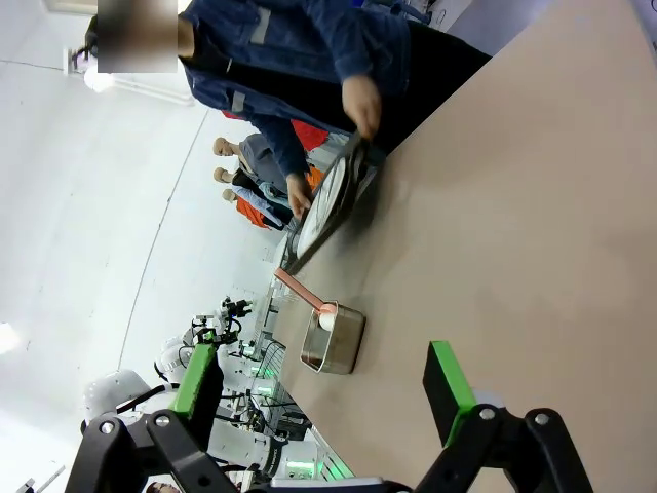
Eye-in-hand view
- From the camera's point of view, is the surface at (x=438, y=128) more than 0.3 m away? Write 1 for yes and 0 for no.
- 1
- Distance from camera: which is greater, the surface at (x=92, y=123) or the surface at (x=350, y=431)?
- In terms of distance to the camera, between the surface at (x=92, y=123) and the surface at (x=350, y=431) the larger belongs to the surface at (x=92, y=123).
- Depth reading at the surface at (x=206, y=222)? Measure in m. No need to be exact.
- In this image, the depth of the surface at (x=206, y=222) is roughly 3.8 m.
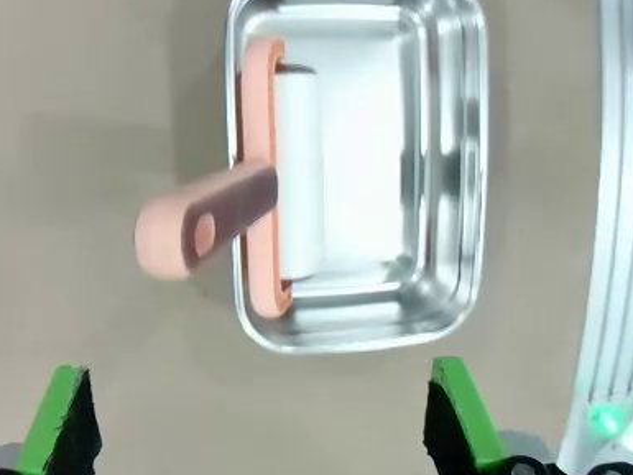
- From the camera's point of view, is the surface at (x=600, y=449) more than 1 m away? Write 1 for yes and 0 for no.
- 0
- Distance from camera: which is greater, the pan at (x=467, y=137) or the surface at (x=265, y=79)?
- In terms of distance to the camera, between the pan at (x=467, y=137) and the surface at (x=265, y=79) the larger belongs to the pan at (x=467, y=137).
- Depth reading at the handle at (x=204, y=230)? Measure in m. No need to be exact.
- In this image, the depth of the handle at (x=204, y=230) is roughly 0.2 m.
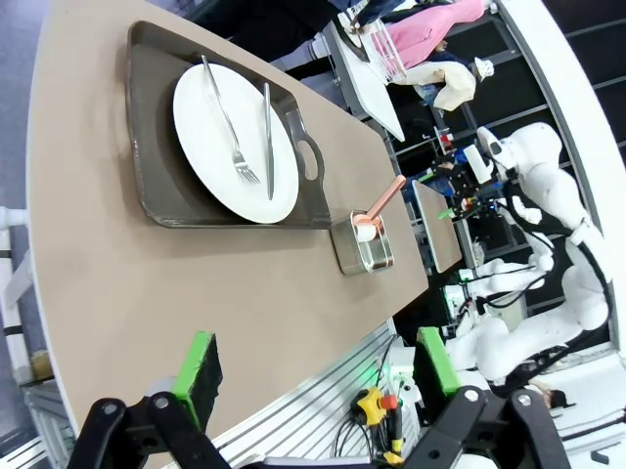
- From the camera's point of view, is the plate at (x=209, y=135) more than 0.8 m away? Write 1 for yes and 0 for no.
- 0
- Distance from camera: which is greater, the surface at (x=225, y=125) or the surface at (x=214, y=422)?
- In terms of distance to the camera, between the surface at (x=225, y=125) and the surface at (x=214, y=422) the larger belongs to the surface at (x=225, y=125).
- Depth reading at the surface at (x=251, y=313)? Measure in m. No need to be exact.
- In this image, the depth of the surface at (x=251, y=313) is roughly 0.4 m.
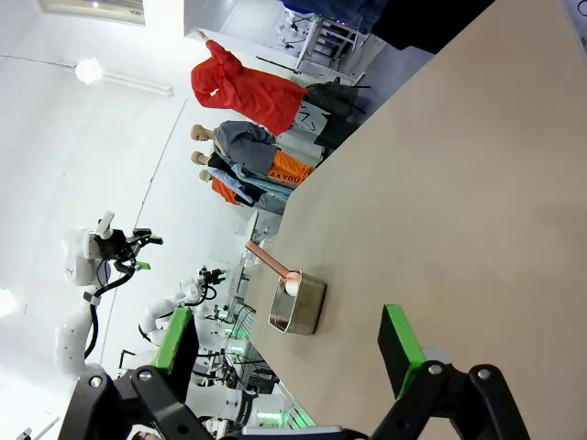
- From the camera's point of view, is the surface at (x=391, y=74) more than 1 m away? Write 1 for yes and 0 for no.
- 1
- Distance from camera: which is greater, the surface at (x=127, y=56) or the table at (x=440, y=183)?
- In terms of distance to the camera, between the surface at (x=127, y=56) and the table at (x=440, y=183) the larger belongs to the surface at (x=127, y=56).
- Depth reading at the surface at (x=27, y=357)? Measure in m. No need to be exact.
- In this image, the depth of the surface at (x=27, y=357) is roughly 2.8 m.
